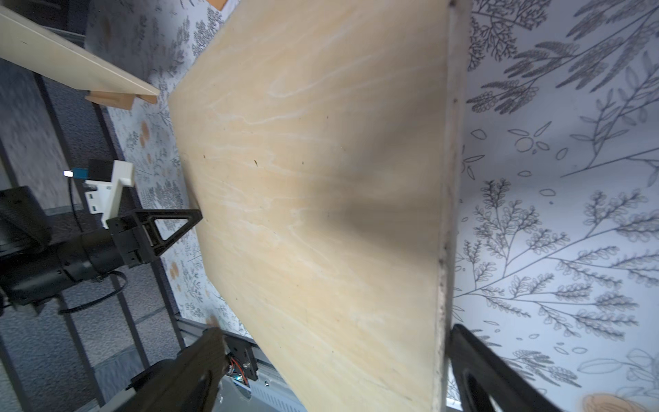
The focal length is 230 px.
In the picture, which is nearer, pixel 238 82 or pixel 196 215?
pixel 238 82

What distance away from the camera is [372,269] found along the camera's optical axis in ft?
0.360

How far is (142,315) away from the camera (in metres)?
0.632

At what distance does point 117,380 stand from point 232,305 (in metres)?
0.556

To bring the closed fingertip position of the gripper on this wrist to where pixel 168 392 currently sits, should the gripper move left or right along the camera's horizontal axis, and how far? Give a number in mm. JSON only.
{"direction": "left", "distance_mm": 49}

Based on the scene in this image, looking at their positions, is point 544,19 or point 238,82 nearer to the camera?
point 544,19

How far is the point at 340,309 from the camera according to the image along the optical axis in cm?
13.7

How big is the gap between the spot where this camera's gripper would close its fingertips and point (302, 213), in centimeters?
7.0

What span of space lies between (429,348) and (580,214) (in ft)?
0.390

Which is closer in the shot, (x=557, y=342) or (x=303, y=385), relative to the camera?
(x=557, y=342)

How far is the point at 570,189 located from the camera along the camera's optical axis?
130mm

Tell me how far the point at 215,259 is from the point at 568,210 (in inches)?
14.96

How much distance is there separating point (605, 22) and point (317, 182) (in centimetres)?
15.7

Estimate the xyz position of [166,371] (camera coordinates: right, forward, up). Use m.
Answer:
(-0.052, 0.072, -0.048)

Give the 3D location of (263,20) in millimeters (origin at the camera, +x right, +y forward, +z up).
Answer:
(-41, 134, 102)

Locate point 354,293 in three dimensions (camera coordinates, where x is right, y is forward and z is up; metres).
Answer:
(0.012, 0.124, -0.043)

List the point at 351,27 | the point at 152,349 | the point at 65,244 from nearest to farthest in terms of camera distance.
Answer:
the point at 351,27 → the point at 65,244 → the point at 152,349

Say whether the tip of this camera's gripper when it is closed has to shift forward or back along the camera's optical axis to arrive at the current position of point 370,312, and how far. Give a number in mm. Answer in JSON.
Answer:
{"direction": "forward", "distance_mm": 22}

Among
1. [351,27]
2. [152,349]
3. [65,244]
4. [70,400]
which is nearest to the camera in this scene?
[351,27]

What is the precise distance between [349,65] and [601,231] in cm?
16.0

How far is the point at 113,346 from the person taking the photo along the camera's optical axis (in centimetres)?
58.1

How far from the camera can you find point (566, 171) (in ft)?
0.425

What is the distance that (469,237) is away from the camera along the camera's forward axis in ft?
0.527

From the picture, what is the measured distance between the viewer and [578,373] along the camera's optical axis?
0.147 m

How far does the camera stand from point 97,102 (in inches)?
18.10

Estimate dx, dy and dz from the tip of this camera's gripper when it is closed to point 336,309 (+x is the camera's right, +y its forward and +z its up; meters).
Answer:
(0.002, 0.044, -0.006)

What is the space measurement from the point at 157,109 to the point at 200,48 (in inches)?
7.47
